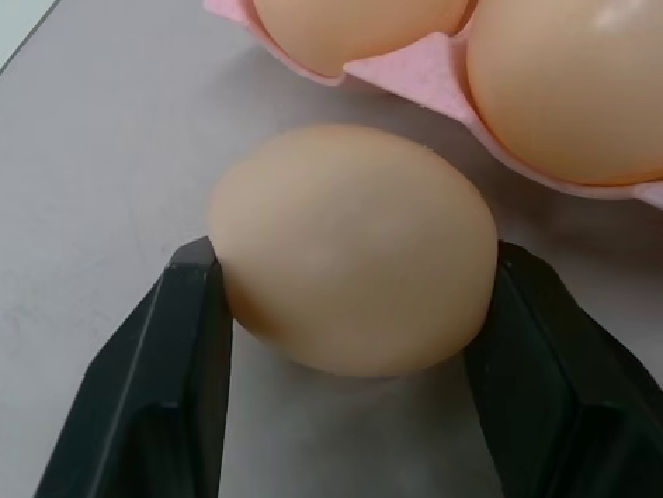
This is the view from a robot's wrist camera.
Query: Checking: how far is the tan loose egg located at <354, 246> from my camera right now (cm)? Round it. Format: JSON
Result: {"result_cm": 7}
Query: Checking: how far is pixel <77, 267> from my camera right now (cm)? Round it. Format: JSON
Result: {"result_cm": 12}
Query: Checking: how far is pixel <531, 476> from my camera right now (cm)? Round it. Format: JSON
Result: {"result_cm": 7}
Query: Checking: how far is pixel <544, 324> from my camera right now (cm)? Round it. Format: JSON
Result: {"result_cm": 7}
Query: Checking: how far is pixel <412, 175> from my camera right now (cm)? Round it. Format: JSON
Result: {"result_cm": 8}
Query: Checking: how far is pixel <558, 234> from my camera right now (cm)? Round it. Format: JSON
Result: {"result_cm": 9}
